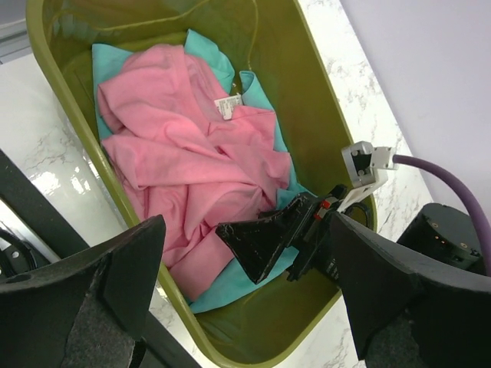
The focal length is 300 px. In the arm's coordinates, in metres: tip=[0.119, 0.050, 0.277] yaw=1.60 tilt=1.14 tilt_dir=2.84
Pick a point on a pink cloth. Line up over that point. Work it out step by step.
Pink cloth: pixel (200, 169)
Going straight down, the gripper lands at: (122, 227)
Error right in the image ≈ 0.053 m
Error up in the image ≈ 0.061 m
Image right, in the arm's axes = (cos(yaw), sin(yaw)) = (cos(1.60), sin(1.60)) = (-0.029, 1.000)
Image up, in the arm's axes = (-sin(yaw), cos(yaw)) = (-1.000, -0.029)
Move = error right × image right + error up × image up = 0.053 × (-0.029, 1.000) + 0.061 × (-1.000, -0.029) = (-0.063, 0.051) m
Goal = tip + move = (0.119, 0.050) + (-0.063, 0.051) = (0.056, 0.101) m
Length of the move = √((-0.063)² + 0.051²) = 0.081 m
Lined up to begin with (within 0.02 m)? 0.081 ≥ 0.02, so no
